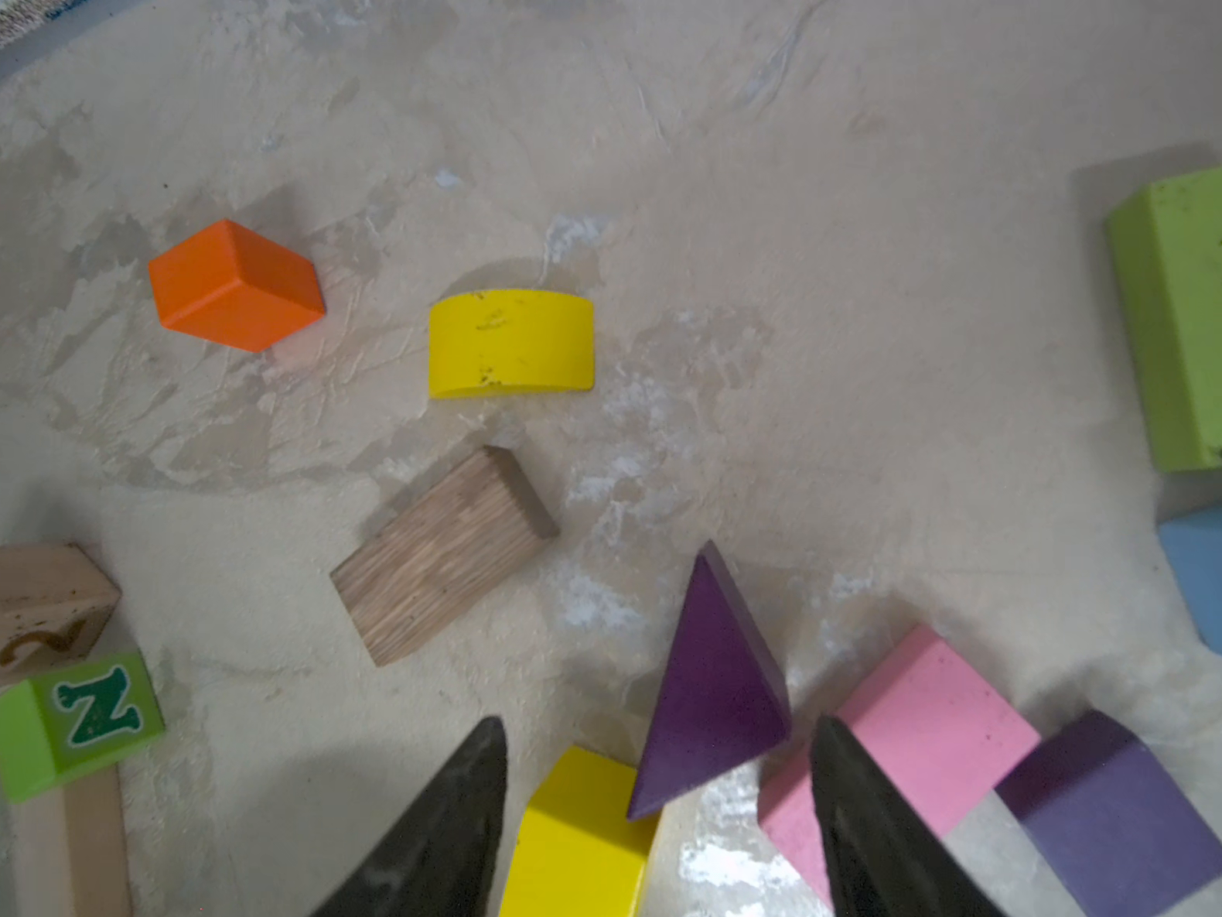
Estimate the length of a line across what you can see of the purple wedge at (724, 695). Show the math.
Physical span ≈ 2.9 cm
Edge pixels: (662, 679), (791, 713)
Span in pixels = √((791 - 662)² + (713 - 679)²) = 133 px
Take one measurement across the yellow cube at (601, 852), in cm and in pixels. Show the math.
Physical span ≈ 3.1 cm
Edge pixels: (518, 832), (648, 863)
Span in pixels = √((648 - 518)² + (863 - 832)²) = 134 px
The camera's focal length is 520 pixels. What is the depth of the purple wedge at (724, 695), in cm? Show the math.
Depth = focal length · physical span / span in pixels = 520 · 2.9 / 133 = 11.3 cm
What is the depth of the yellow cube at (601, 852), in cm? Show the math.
Depth = focal length · physical span / span in pixels = 520 · 3.1 / 134 = 12.0 cm
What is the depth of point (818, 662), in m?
0.14
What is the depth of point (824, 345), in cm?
14.4
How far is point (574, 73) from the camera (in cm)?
16.2
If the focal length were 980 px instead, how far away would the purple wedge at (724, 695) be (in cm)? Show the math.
Depth = focal length · physical span / span in pixels = 980 · 2.9 / 133 = 21.4 cm
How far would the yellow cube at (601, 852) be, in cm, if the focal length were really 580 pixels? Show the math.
Depth = focal length · physical span / span in pixels = 580 · 3.1 / 134 = 13.4 cm
